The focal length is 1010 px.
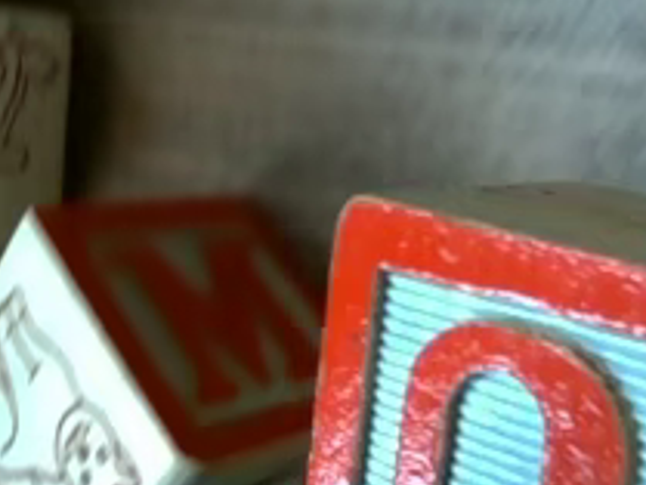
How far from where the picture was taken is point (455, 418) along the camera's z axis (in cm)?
6.7

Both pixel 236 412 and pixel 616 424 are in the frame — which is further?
pixel 236 412

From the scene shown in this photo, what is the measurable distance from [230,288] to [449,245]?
0.130ft

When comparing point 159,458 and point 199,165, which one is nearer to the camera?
point 159,458

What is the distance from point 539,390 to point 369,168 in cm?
4.5

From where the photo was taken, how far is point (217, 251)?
4.13 inches

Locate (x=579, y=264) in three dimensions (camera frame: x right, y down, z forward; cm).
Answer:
(1.5, 0.1, 6.1)

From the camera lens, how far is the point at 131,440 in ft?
0.289

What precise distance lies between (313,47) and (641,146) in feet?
0.123

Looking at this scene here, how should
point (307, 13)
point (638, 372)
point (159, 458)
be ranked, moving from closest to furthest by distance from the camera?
point (638, 372) → point (159, 458) → point (307, 13)

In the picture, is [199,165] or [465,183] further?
[199,165]

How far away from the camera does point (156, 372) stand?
0.296 feet

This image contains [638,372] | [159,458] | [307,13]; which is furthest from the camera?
[307,13]

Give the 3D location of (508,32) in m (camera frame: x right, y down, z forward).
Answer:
(0.017, -0.019, 0.092)

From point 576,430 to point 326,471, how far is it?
0.067 ft

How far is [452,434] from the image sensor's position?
67 mm

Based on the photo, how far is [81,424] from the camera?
3.64 inches

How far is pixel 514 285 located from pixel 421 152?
0.037 metres

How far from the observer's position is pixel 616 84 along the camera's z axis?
0.282ft

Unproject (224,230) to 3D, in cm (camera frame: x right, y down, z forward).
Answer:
(-1.1, -0.1, 10.8)

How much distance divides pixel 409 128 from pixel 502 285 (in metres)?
0.038

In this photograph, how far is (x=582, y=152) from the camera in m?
0.088

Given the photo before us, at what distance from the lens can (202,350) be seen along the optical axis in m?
0.095
